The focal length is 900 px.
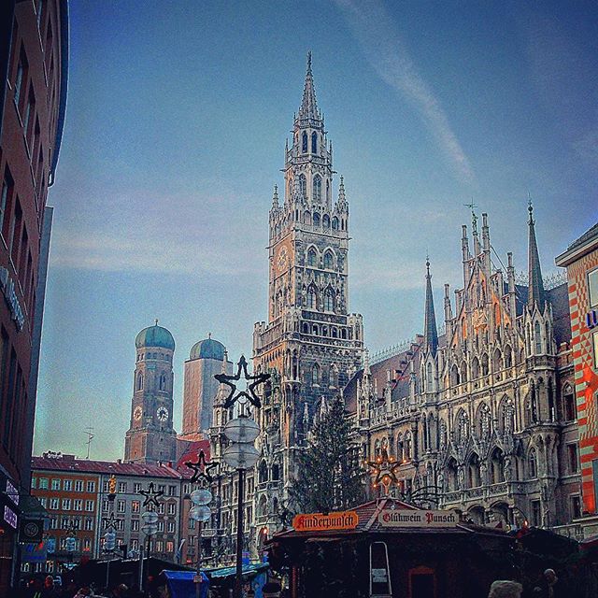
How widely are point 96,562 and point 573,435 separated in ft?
101

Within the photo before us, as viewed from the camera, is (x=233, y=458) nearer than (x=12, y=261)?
Yes

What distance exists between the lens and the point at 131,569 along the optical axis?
38.6 m

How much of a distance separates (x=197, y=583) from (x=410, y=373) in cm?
5104

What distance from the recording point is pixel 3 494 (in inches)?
947

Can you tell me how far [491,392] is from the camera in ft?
210

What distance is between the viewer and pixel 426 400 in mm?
71188

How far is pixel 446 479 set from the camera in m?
67.0

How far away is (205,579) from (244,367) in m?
10.3

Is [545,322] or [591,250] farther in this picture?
[545,322]

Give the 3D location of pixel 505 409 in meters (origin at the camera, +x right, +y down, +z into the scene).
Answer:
(14.28, 7.64, 62.38)

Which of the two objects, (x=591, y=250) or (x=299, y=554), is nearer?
(x=299, y=554)

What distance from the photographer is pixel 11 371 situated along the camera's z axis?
28188 mm

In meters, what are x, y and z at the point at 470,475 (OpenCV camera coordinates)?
(12.27, 12.60, 64.69)

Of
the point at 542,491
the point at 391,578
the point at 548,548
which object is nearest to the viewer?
the point at 391,578

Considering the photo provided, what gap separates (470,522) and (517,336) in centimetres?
3988

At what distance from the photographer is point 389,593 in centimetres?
2066

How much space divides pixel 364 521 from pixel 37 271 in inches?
949

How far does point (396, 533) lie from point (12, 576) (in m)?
23.3

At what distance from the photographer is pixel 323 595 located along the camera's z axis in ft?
71.5

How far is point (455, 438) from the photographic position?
67125 mm

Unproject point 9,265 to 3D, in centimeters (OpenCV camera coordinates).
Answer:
(-812, -93, 2539)

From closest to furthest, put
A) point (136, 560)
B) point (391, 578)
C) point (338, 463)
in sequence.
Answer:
point (391, 578) < point (136, 560) < point (338, 463)
